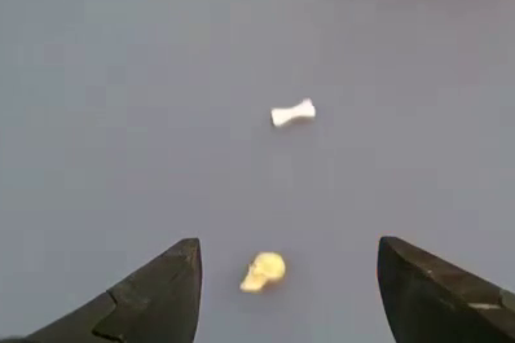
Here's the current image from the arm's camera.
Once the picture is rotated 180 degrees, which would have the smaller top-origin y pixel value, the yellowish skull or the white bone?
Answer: the yellowish skull
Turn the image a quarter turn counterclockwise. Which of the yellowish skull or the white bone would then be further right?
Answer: the yellowish skull
